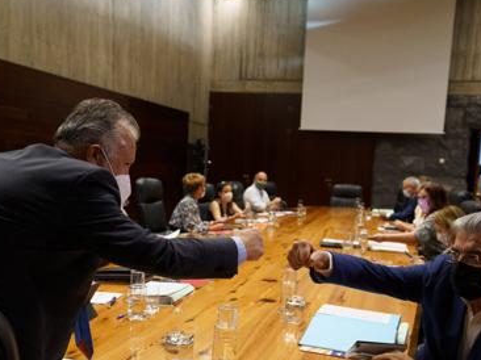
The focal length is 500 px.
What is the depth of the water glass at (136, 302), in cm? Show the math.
Opposite edges: (136, 284), (137, 321)
Real size ≈ 14.1 cm
Size in pixels = √((137 − 136)² + (321 − 284)²) = 37 px
Depth = focal length × real size ÷ size in pixels = 500 × 14.1 ÷ 37 = 190.5 cm
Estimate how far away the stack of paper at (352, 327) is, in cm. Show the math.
Opposite edges: (308, 322), (404, 337)
Real size ≈ 34.9 cm
Size in pixels = √((404 − 308)² + (337 − 322)²) = 97 px
Depth = focal length × real size ÷ size in pixels = 500 × 34.9 ÷ 97 = 179.9 cm
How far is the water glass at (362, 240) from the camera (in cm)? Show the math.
Opposite edges: (362, 228), (362, 255)
Real size ≈ 21.4 cm
Size in pixels = 255 − 228 = 27 px
Depth = focal length × real size ÷ size in pixels = 500 × 21.4 ÷ 27 = 396.3 cm
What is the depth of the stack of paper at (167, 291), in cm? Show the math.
Opposite edges: (145, 289), (194, 289)
Real size ≈ 21.3 cm
Size in pixels = 194 − 145 = 49 px
Depth = focal length × real size ÷ size in pixels = 500 × 21.3 ÷ 49 = 217.3 cm
